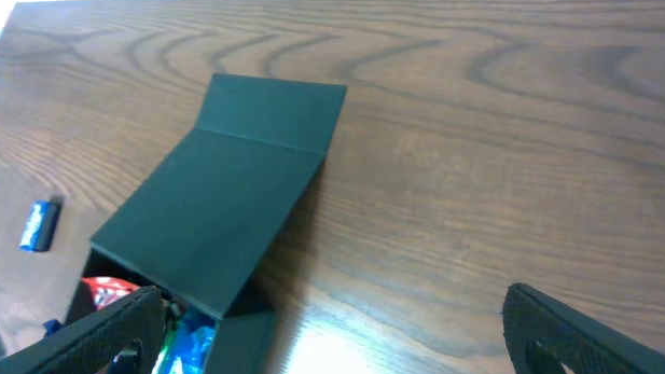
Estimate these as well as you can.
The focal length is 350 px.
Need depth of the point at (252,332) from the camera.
31.9 cm
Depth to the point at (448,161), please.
31.2 cm
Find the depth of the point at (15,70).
71.8 cm
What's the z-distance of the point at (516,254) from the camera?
27.4 cm
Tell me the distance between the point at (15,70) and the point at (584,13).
98.0 cm
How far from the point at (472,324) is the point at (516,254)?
6.5 cm
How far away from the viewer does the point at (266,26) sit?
44.2 cm
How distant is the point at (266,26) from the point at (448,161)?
29.2 cm
